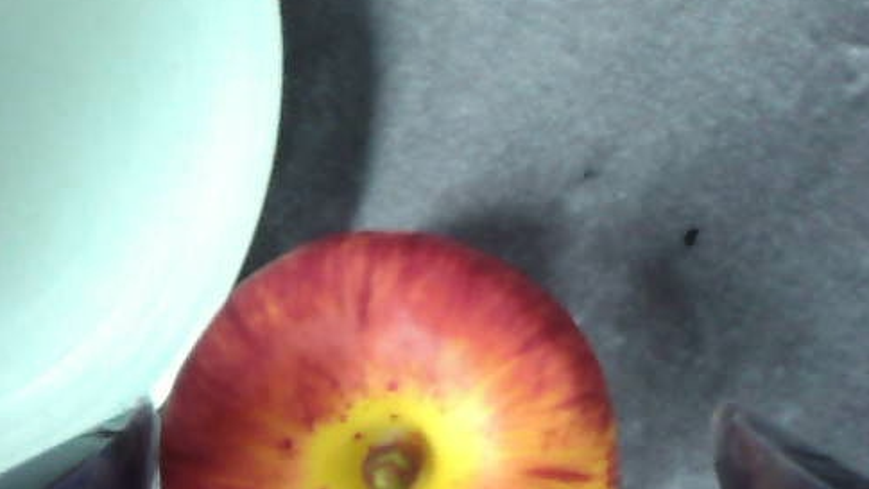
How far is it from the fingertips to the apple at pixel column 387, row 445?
25 millimeters
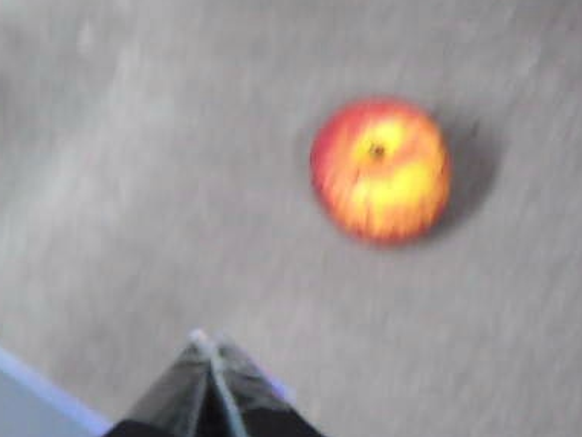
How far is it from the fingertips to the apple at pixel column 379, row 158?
230 millimeters
